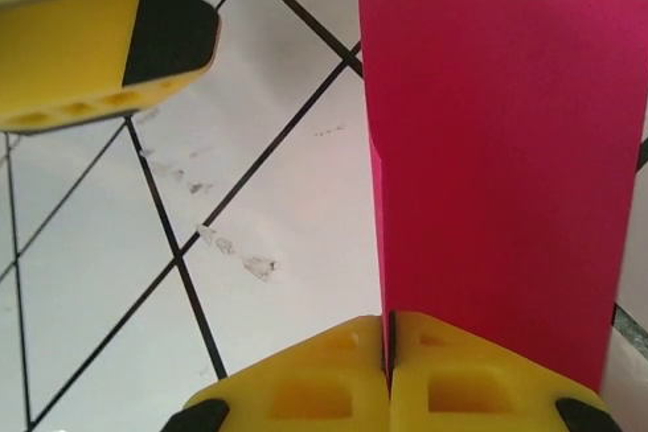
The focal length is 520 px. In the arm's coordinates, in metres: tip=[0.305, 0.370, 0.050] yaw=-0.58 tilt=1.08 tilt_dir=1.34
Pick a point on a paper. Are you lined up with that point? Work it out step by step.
Paper: pixel (507, 101)
Going straight down, the gripper lands at: (479, 367)
Error right in the image ≈ 0.018 m
Error up in the image ≈ 0.063 m
Image right, in the arm's axes = (cos(yaw), sin(yaw)) = (cos(-0.58), sin(-0.58)) = (0.836, -0.548)
Image up, in the arm's axes = (-sin(yaw), cos(yaw)) = (0.548, 0.836)
Move = error right × image right + error up × image up = 0.018 × (0.836, -0.548) + 0.063 × (0.548, 0.836) = (0.050, 0.043) m
Goal = tip + move = (0.305, 0.370) + (0.050, 0.043) = (0.355, 0.413) m
Distance to move = √(0.050² + 0.043²) = 0.066 m
Lined up (within 0.02 m)? 0.066 ≥ 0.02, so no
